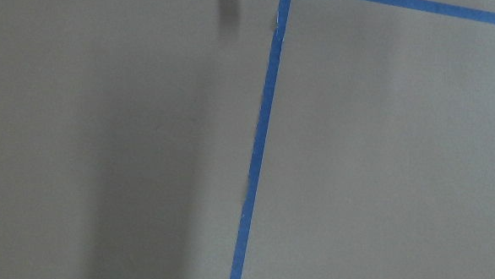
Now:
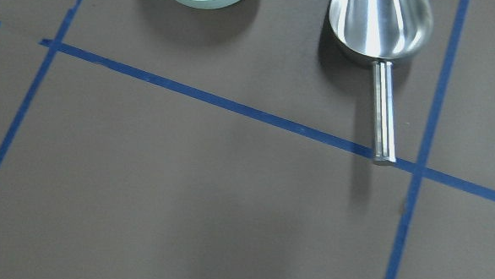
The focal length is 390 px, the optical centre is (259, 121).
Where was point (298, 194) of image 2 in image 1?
[165, 27]
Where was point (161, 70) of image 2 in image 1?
out of view
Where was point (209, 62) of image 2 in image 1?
out of view
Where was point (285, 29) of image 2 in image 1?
out of view
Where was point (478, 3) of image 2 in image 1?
out of view
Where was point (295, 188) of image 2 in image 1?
[160, 21]
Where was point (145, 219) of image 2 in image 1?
out of view
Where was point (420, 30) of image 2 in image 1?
out of view
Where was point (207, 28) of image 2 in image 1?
out of view
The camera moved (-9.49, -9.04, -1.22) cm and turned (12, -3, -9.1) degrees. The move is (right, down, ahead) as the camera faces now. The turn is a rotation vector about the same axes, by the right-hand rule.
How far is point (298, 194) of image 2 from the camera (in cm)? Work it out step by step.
In image 1: (165, 27)
Lens distortion: small
Corrected for the turn = (165, 27) rotated by (-12, 3, 9.1) degrees = (198, 99)
Disparity in x = 198 - 298 = -100 px
Pixels from centre = 198 - 259 = -61 px
Depth = (focal length × move right - pixels from centre × move ahead) / disparity = (390 × (-9.49) - (-61) × (-1.22)) / (-100) = (-3701.1 - 74.42) / (-100) = -3775.52 / (-100) = 37.8 cm
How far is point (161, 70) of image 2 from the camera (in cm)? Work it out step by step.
In image 1: out of view, so can't triangulate
Depth ≈ 41.3 cm
